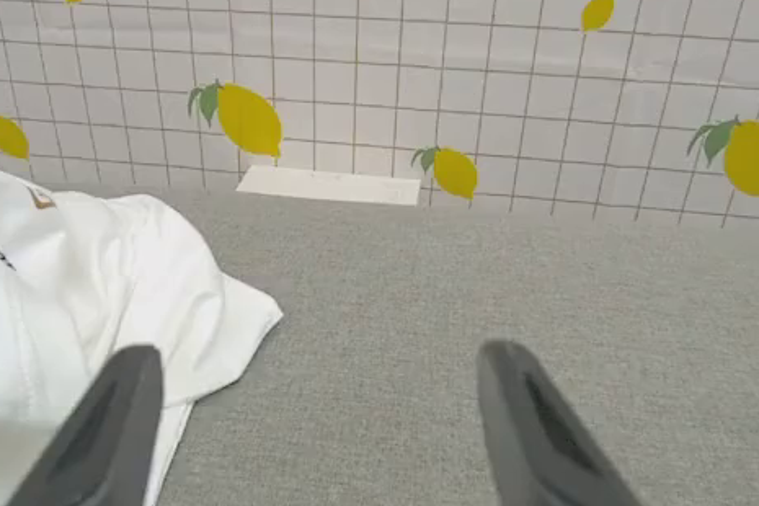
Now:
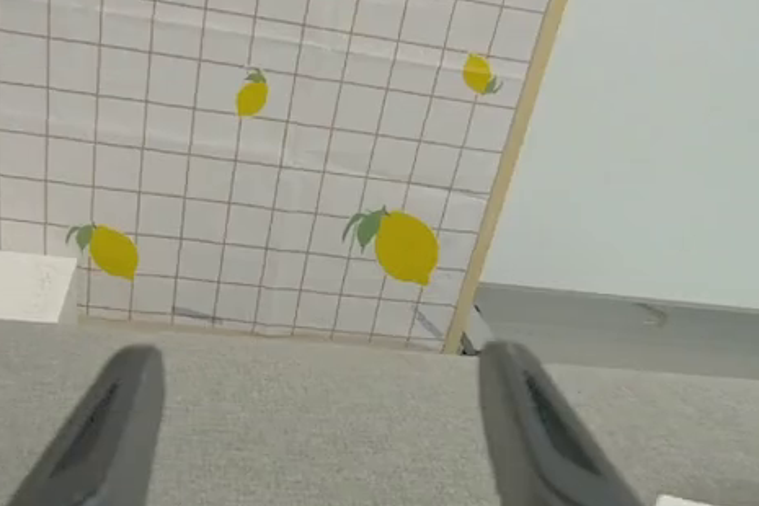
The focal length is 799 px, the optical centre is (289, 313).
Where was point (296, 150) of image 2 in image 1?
[641, 62]
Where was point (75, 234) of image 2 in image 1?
[420, 156]
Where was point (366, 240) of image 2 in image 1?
[713, 153]
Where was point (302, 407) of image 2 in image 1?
[687, 264]
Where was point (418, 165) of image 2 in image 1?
out of view
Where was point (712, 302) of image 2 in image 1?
out of view
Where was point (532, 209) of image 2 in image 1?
out of view
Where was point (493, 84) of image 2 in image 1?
out of view
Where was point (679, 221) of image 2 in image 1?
out of view
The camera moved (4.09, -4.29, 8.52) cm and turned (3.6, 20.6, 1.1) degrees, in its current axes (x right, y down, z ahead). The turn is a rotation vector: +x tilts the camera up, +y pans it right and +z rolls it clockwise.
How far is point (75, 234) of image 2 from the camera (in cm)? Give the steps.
In image 1: (420, 156)
Lens distortion: small
Without the rotation = (420, 156) rotated by (-3.6, -20.6, -1.1) degrees = (127, 208)
Parallax in x = 127 - 75 = 52 px
Pixels from centre = 127 - 289 = -162 px
Depth = (focal length * move right - pixels from centre * move ahead) / parallax = (799 * 4.09 - (-162) * 8.52) / 52 = (3267.91 - (-1380.24)) / 52 = 4648.15 / 52 = 89.4 cm
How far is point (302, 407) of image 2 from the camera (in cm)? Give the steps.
In image 1: (687, 264)
Lens distortion: small
Without the rotation = (687, 264) rotated by (-3.6, -20.6, -1.1) degrees = (370, 313)
Parallax in y = 313 - 407 = -94 px
Pixels from centre = 313 - 313 = 0 px
Depth = (focal length * move down - pixels from centre * move ahead) / parallax = (799 * (-4.29) - 0 * 8.52) / (-94) = (-3427.71 - 0) / (-94) = -3427.71 / (-94) = 36.5 cm
